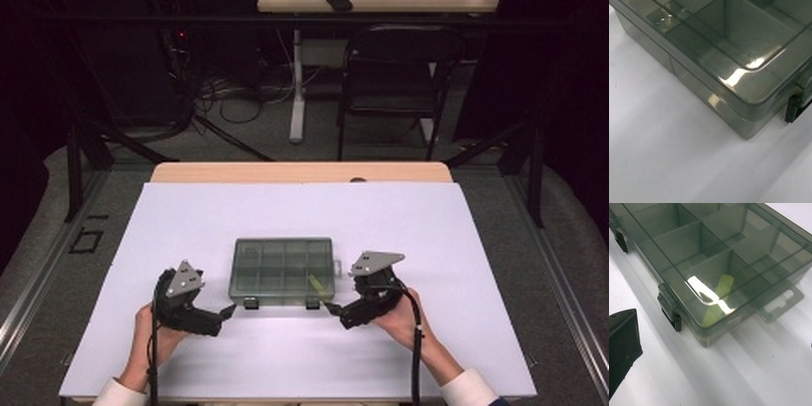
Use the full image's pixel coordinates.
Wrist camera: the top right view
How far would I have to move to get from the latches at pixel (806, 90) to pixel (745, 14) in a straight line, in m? Close to 0.06 m.
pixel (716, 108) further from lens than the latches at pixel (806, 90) Yes.
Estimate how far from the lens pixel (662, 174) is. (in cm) The camera is 15 cm from pixel (662, 174).
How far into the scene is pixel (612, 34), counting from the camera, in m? Somewhere near 0.20 m.
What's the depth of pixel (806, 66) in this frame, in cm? Its depth is about 13 cm.
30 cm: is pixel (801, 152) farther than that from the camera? No.
